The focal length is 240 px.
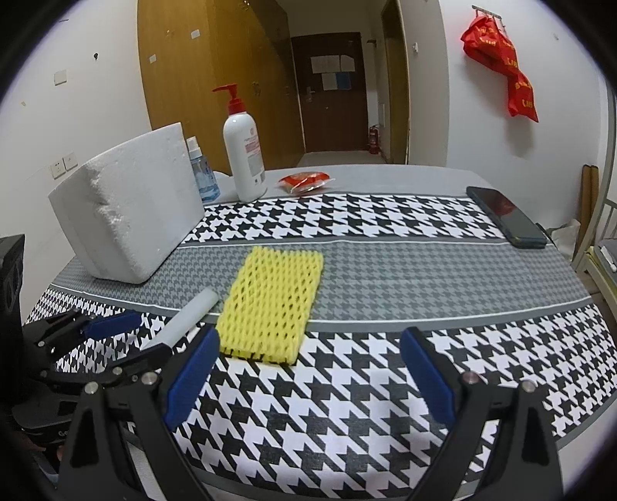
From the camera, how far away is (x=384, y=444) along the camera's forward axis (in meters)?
0.100

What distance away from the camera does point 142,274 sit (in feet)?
0.759

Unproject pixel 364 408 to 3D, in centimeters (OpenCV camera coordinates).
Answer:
(3.4, 8.9, 12.1)

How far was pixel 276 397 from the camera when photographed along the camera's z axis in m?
0.133

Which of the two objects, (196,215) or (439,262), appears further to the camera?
(196,215)

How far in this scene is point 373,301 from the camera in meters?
0.186

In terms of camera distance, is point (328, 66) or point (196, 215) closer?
point (196, 215)

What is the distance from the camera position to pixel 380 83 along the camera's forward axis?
7.947 ft

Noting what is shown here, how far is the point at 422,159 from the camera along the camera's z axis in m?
1.441

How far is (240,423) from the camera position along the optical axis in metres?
0.119

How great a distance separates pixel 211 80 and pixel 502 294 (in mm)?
1584

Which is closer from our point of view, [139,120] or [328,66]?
[139,120]

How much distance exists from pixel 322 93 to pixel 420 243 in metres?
3.746

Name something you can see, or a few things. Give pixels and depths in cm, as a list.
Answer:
- small blue spray bottle (203, 174): 38.4 cm
- white pump bottle (245, 154): 32.6 cm
- dark phone (505, 222): 23.6 cm
- red packet (307, 181): 35.4 cm
- tube (185, 318): 17.9 cm

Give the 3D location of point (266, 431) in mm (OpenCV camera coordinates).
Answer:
(-26, 102, 114)

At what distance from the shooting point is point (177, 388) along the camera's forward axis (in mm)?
67

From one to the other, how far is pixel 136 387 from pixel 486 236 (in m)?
0.344

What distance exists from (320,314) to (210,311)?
0.099m
